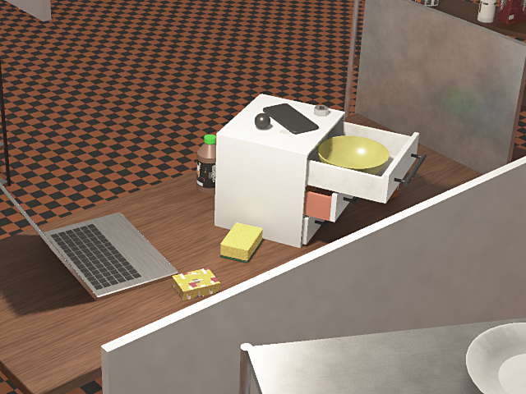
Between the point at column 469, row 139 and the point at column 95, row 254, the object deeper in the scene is the point at column 469, row 139.
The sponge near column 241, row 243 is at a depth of 251 cm.
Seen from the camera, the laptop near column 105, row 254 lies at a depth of 249 cm.
